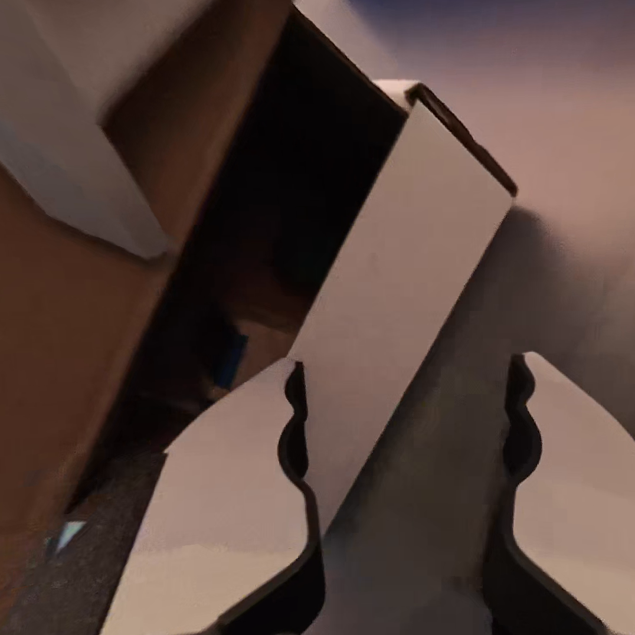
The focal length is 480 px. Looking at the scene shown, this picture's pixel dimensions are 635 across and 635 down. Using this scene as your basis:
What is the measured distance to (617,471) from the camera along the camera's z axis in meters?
0.07

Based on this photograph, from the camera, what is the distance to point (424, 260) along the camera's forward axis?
0.457 feet

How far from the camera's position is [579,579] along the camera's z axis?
5.7cm

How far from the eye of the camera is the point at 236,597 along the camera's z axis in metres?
0.06

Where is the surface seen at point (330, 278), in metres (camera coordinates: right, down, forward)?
(0.005, -0.009, 0.134)

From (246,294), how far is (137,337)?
7.8 centimetres

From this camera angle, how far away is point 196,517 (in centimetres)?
7.8

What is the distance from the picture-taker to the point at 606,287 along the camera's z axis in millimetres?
131

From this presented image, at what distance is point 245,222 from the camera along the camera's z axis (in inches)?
7.91

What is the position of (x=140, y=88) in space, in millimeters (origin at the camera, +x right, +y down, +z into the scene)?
(-33, -43, 111)

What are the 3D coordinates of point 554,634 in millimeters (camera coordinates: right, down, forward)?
(32, 44, 55)

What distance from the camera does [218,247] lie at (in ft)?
0.66

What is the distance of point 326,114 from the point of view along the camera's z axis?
15.3 cm
